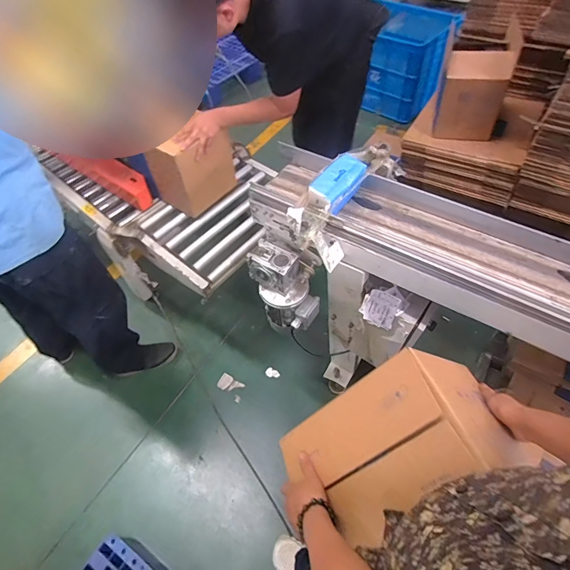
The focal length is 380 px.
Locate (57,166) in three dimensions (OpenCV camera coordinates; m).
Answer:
(-0.978, -0.511, 1.615)

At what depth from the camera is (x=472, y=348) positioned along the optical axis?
1552 millimetres

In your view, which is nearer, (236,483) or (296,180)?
(296,180)

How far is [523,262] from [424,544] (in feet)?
2.14

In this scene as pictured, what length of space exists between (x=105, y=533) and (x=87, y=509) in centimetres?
12.5

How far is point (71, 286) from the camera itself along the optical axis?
110.3 centimetres

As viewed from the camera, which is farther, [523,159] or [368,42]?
[523,159]

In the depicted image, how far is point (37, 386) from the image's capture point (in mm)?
1585

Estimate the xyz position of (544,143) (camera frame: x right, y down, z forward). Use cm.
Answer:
(96.6, -52.6, 139.9)

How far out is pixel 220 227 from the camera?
1.39 m

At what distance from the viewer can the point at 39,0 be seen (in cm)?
129.6

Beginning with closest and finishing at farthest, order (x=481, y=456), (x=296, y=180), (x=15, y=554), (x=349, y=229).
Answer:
(x=481, y=456)
(x=349, y=229)
(x=296, y=180)
(x=15, y=554)

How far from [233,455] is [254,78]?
210.8cm

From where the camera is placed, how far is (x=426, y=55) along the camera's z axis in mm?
2289

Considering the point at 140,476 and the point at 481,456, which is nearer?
the point at 481,456

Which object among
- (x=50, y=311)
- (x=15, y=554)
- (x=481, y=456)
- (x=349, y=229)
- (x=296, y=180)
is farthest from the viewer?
(x=15, y=554)

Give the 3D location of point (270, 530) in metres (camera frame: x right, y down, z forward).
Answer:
(-0.049, 0.801, 1.224)

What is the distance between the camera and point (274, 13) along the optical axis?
0.96m

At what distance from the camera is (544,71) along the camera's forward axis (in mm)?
1642

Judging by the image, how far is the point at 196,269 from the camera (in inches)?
49.96

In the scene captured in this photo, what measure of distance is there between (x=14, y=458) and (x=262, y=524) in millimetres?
1075

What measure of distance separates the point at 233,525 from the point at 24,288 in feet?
3.23

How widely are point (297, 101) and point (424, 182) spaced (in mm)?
854
